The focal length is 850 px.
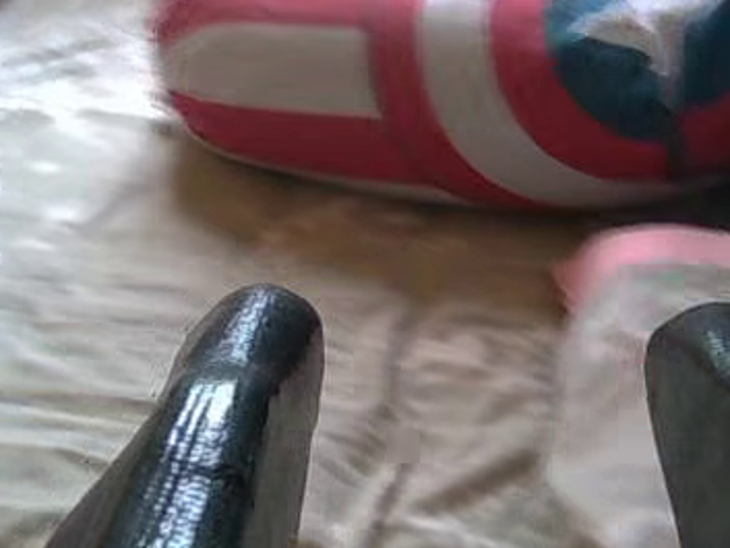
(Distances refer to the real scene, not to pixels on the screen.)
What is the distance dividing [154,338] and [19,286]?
0.136m

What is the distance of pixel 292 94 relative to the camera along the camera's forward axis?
76.2cm

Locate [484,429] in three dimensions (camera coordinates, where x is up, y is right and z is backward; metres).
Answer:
(-0.112, 0.087, -0.589)

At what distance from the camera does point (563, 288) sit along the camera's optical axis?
70.5 cm

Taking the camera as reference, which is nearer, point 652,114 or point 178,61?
point 652,114

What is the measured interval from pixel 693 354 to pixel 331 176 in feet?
2.405

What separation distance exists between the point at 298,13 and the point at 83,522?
0.737m

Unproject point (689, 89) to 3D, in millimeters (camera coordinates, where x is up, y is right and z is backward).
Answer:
(158, 278, -692)

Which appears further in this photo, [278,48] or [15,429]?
[278,48]

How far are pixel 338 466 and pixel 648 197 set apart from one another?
1.297 ft

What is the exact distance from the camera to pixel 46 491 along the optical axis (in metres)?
0.534

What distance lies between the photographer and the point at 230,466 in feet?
0.214

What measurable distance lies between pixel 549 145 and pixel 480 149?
2.35 inches

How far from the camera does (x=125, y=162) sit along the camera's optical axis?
34.41 inches

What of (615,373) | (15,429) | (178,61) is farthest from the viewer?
(178,61)

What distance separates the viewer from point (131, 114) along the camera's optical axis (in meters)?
0.953

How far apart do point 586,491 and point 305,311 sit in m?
0.378

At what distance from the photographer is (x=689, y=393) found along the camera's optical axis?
0.090 metres

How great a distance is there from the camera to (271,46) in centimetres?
76.2

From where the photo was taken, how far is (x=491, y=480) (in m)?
0.550

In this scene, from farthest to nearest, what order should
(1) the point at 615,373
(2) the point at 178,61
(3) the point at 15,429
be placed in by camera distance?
1. (2) the point at 178,61
2. (3) the point at 15,429
3. (1) the point at 615,373

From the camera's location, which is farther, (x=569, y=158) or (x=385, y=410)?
(x=569, y=158)

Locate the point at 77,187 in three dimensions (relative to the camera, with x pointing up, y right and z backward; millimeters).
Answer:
(84, -280, -831)
